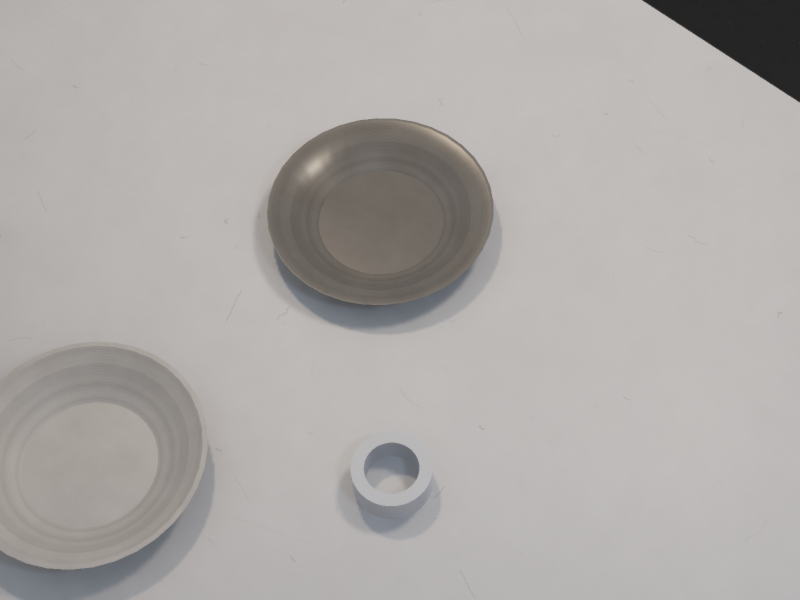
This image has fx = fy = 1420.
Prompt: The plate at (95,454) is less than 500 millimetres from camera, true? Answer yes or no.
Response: No.

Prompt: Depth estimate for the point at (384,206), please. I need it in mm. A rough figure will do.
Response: Approx. 926 millimetres.

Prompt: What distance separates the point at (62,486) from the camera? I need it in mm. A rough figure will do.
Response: Approx. 830 millimetres.

